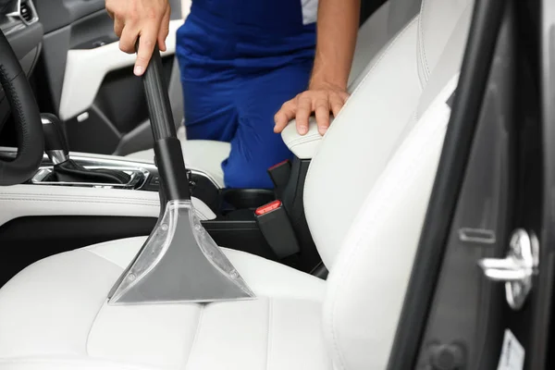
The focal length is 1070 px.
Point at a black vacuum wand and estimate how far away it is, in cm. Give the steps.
Position in the image: (175, 228)
Endpoints: (154, 49), (184, 301)
Size in pixels = √((184 - 154)² + (301 - 49)²) = 254 px
Physical size ≈ 30.6 cm
Distance = focal length · physical size / size in pixels = 1070 · 30.6 / 254 = 128.9 cm
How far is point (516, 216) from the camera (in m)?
0.890
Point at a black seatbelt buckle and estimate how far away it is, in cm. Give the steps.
Position in the image: (277, 228)
Endpoints: (265, 204), (289, 254)
Size in pixels = √((289 - 265)² + (254 - 204)²) = 55 px
Physical size ≈ 7.6 cm
Distance = focal length · physical size / size in pixels = 1070 · 7.6 / 55 = 147.9 cm
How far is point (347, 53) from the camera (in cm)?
156.8
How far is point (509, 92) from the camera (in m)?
0.889
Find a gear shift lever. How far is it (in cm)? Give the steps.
Position in the image: (67, 163)
Endpoints: (41, 119), (126, 183)
Size in pixels = √((126 - 41)² + (183 - 119)²) = 106 px
Physical size ≈ 15.5 cm
Distance = focal length · physical size / size in pixels = 1070 · 15.5 / 106 = 156.5 cm
